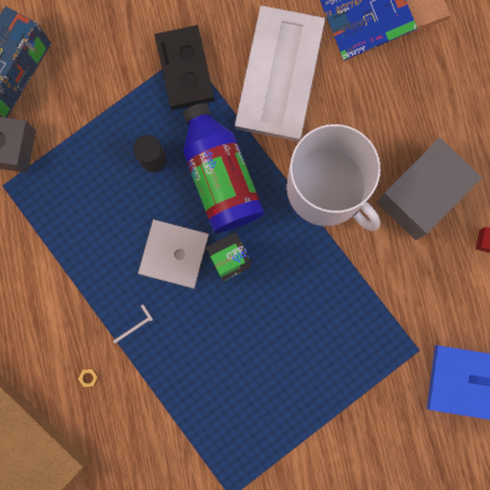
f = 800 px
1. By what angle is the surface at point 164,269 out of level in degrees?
0
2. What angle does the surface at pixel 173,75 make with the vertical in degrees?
90
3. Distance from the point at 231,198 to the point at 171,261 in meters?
0.111
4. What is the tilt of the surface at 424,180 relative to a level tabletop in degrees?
0
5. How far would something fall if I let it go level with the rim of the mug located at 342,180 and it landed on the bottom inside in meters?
0.104
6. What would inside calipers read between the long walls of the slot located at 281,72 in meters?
0.026
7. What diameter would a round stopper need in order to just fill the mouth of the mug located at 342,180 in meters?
0.091
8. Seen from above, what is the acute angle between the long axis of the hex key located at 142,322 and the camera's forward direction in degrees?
61
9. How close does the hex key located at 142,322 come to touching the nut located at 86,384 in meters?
0.038
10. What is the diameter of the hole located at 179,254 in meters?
0.013
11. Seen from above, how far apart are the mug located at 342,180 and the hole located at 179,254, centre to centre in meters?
0.190
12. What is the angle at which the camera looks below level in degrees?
83
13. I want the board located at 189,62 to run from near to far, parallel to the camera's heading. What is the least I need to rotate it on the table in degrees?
8
